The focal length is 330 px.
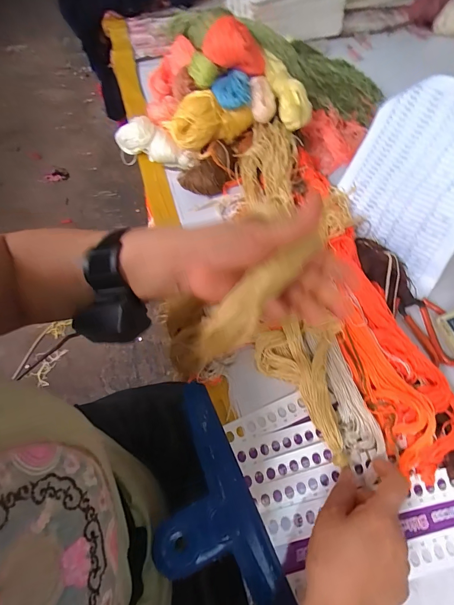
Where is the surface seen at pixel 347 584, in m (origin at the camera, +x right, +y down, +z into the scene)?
(0.096, 0.221, 0.250)

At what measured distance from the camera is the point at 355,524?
27.3 cm

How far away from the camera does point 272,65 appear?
1.777 ft

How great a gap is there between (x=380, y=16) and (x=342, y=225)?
2.624 ft

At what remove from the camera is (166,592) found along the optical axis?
381 mm

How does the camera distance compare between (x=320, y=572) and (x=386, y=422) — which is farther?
(x=386, y=422)

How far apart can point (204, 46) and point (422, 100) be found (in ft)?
1.075

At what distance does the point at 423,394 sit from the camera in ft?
1.168

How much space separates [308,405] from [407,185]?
1.111 feet

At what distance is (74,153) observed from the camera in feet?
5.264

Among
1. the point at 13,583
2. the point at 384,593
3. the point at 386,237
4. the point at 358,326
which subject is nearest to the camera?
the point at 13,583

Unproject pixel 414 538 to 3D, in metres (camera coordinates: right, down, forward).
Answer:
(0.197, 0.245, 0.324)

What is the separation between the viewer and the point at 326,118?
22.87 inches

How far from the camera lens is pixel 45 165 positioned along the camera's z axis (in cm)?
155.4

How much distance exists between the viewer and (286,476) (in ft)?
1.173

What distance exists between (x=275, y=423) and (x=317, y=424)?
5.0cm

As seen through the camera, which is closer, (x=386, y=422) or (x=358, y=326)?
(x=386, y=422)

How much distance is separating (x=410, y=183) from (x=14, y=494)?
0.536 m

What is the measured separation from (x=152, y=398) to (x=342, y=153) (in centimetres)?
53.6

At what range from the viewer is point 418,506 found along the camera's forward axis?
0.334 m

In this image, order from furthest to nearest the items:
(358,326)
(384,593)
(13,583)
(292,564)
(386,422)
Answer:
(358,326) → (386,422) → (292,564) → (384,593) → (13,583)

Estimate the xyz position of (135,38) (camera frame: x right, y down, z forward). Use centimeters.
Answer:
(-21.4, -63.9, 84.3)

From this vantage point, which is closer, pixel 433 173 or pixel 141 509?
pixel 141 509
